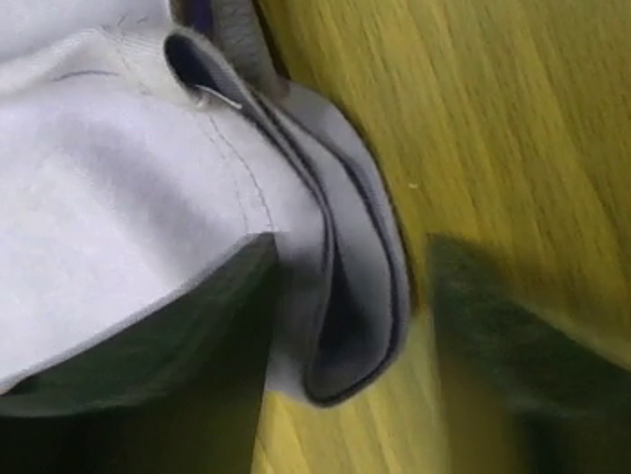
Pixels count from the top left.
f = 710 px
Input: Can you tell me whether point (17, 339) or point (113, 295) is closer to the camera?
Output: Point (113, 295)
Input: Is the camera more than 400mm away from point (328, 455)? Return a boolean.
Output: False
Input: Please report the distance between the lens and point (333, 357).
Output: 161mm
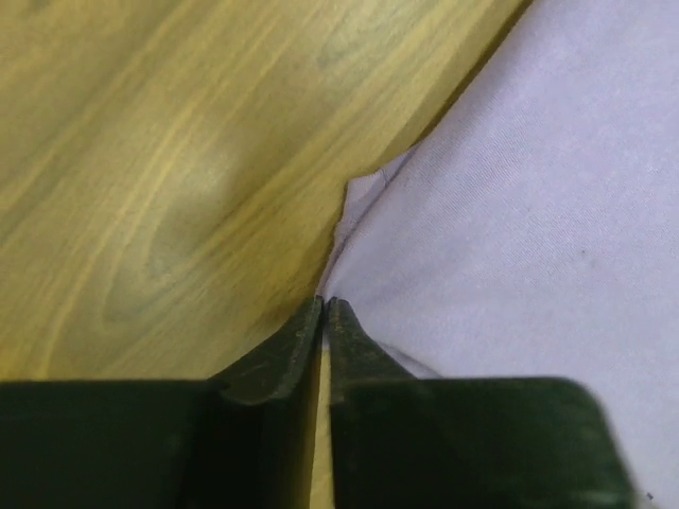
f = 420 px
Input: Can you tell me whether point (564, 297) or point (91, 179) is closer to the camera?
Output: Point (91, 179)
Input: Is the camera more than 400mm away from point (467, 300)? Return a boolean.
Output: False
Input: Please report the distance between the lens and point (592, 263).
Output: 179mm
